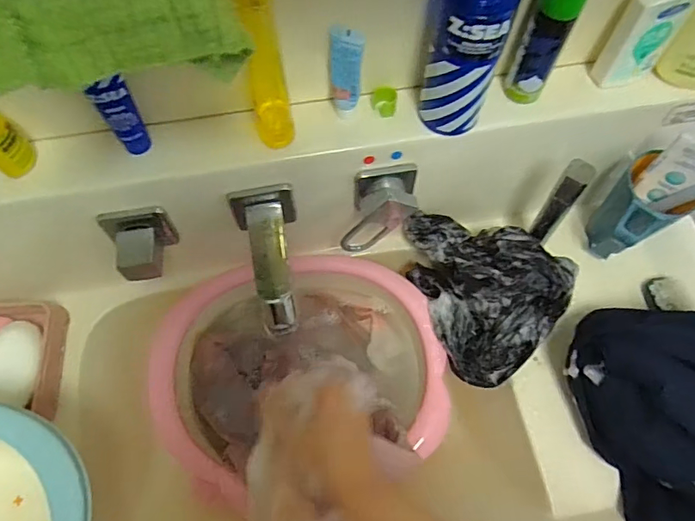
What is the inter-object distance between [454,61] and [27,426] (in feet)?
1.47

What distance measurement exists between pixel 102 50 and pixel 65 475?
1.108ft

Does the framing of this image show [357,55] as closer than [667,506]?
Yes

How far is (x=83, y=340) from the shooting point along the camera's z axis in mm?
532

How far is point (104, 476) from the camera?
1.637 ft

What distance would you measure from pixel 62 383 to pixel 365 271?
1.127ft

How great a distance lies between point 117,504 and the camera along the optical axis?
1.647ft

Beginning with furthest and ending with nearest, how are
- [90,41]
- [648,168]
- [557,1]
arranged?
[648,168], [557,1], [90,41]

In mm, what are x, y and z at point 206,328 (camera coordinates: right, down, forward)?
(-166, 81, 577)

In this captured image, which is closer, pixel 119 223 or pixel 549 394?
pixel 119 223

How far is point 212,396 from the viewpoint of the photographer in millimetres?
555

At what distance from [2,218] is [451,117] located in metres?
0.51

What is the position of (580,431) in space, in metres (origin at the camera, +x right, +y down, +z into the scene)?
(0.239, 0.176, 0.502)

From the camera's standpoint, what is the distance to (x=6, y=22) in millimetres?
206

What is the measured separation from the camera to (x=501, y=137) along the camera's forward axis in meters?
0.58

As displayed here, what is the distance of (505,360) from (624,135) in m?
0.27

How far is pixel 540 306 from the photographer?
0.51m

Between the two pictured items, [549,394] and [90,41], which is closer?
[90,41]

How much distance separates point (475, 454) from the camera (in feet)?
1.92

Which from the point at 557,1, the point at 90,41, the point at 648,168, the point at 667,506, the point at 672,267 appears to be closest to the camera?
the point at 90,41

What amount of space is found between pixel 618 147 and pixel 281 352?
43.7 centimetres

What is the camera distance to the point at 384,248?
0.58m

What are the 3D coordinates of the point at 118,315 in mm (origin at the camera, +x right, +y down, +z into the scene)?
(-258, 63, 550)
